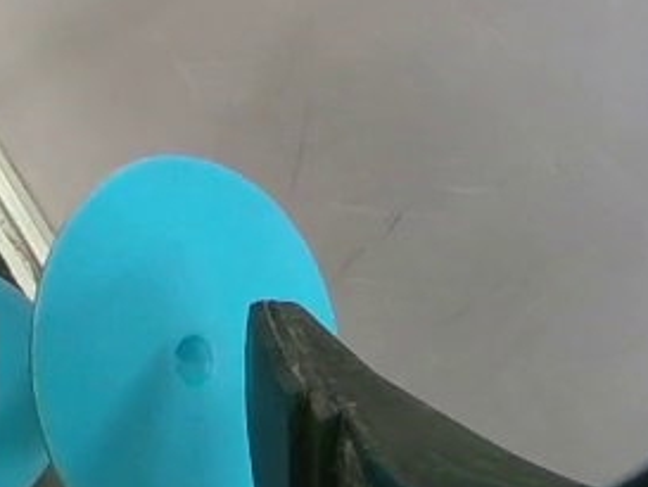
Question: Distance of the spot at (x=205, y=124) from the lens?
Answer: 39.2 cm.

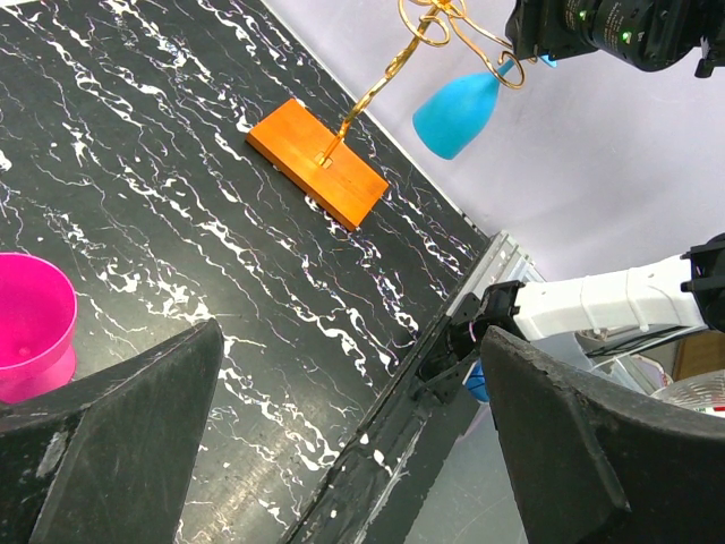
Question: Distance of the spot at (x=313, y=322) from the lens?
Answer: 59.4 cm.

